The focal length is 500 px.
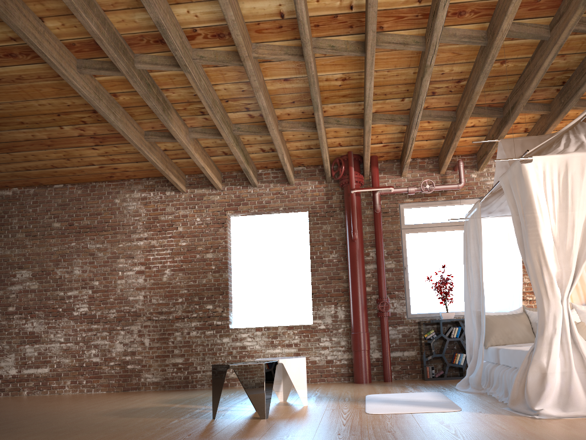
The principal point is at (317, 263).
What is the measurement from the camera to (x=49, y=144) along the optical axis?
6851 mm

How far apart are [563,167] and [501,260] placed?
7.49ft

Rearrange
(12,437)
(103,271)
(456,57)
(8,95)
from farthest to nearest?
(103,271) → (8,95) → (456,57) → (12,437)

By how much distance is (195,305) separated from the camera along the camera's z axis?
25.8 ft

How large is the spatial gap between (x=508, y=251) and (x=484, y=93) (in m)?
1.95

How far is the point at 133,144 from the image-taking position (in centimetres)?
633

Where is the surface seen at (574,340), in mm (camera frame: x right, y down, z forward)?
(2074, 615, 4074)

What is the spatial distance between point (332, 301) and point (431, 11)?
434cm

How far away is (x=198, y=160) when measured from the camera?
22.7 feet

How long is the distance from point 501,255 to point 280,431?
384 cm

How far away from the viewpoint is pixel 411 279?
305 inches

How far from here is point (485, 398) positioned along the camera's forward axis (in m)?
5.06

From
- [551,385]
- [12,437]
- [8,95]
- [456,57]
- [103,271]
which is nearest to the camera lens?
[551,385]

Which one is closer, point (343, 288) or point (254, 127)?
point (254, 127)

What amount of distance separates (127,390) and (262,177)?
3.90m

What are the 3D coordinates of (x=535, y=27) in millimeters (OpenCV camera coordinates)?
(2053, -2243, 4793)

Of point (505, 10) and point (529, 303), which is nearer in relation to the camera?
point (505, 10)

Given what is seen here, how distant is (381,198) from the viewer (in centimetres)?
786

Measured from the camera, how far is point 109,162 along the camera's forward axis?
752 cm

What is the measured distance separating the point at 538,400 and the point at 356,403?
188 cm

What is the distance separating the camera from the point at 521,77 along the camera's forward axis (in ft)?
18.5

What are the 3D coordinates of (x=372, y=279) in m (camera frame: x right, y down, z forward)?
(0.83, 0.24, 7.69)

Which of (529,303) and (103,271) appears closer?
(529,303)
